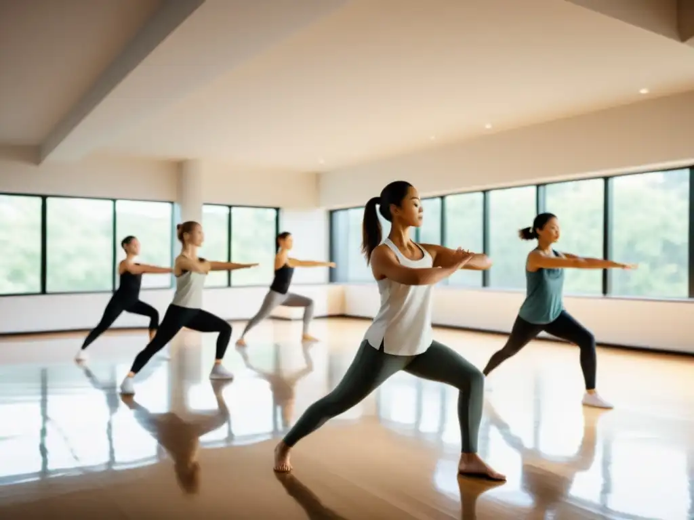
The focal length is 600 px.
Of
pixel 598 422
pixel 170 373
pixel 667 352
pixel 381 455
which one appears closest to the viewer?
pixel 381 455

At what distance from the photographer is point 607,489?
2.39m

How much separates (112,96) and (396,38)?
93.0 inches

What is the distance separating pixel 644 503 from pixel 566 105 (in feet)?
15.8

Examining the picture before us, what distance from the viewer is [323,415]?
99.6 inches

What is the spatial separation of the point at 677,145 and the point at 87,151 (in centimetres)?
679

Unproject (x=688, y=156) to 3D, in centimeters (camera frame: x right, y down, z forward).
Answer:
(327, -99, 579)

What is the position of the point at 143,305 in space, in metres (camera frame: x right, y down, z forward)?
(-2.15, 0.48, 6.38)

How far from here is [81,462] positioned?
275cm

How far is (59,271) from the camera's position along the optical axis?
338 inches

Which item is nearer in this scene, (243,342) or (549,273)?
(549,273)

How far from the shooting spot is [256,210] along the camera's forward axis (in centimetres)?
1025

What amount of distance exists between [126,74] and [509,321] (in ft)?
17.9

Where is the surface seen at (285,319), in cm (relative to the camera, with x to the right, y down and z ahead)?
(-101, 98, 996)

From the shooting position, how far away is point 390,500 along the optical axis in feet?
7.47

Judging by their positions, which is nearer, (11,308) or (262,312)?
(262,312)

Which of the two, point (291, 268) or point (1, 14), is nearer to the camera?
point (1, 14)

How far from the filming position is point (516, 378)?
4.80 m

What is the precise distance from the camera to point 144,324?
891cm

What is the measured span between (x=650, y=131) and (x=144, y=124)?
5.42 m

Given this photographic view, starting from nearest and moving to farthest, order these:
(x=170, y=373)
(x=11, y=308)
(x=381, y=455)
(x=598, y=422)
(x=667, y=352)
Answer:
1. (x=381, y=455)
2. (x=598, y=422)
3. (x=170, y=373)
4. (x=667, y=352)
5. (x=11, y=308)

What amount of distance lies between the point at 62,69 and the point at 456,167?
5018 mm

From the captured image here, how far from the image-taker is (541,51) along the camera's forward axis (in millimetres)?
4574
